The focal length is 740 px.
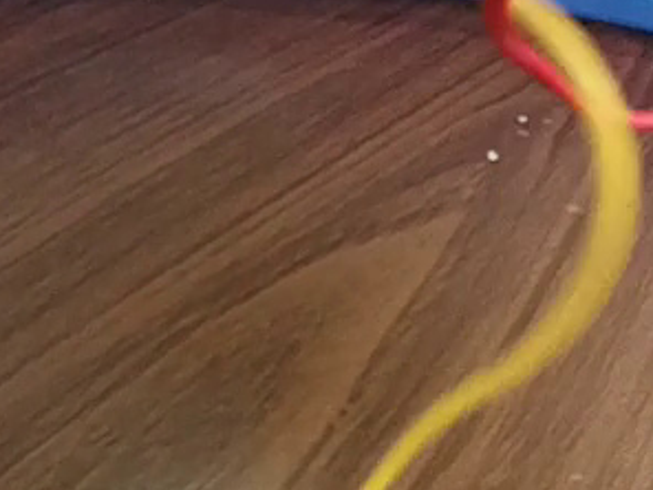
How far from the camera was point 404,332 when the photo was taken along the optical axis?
14.5 cm

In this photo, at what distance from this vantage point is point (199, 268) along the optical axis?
147mm

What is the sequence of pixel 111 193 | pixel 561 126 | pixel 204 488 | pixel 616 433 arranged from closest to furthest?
pixel 204 488 < pixel 616 433 < pixel 111 193 < pixel 561 126

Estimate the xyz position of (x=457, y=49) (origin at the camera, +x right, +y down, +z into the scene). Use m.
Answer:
(0.041, -0.060, 0.221)

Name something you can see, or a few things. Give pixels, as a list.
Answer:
- yellow cable (614,230)

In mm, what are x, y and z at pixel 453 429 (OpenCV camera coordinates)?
(23, 33, 131)

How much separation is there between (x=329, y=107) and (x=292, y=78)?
15mm

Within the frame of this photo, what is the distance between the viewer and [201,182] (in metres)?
0.164

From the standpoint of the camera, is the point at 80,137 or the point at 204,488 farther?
the point at 80,137

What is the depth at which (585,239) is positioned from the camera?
0.173m

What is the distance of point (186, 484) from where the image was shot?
0.116 meters

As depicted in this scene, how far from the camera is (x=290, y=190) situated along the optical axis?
166 millimetres

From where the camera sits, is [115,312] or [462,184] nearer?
[115,312]

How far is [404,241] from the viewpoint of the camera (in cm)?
16.1

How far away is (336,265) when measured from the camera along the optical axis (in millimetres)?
153

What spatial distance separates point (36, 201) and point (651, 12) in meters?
0.216

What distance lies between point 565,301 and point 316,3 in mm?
125
